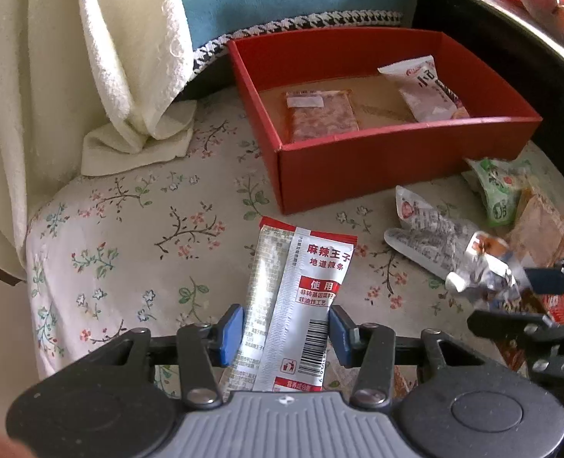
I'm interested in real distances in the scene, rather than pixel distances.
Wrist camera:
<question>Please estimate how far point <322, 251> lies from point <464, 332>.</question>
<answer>Estimated: 12.9 cm.</answer>
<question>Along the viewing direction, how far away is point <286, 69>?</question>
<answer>I'd estimate 28.9 cm.</answer>
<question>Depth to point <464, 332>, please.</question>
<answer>Estimated at 17.2 cm.</answer>
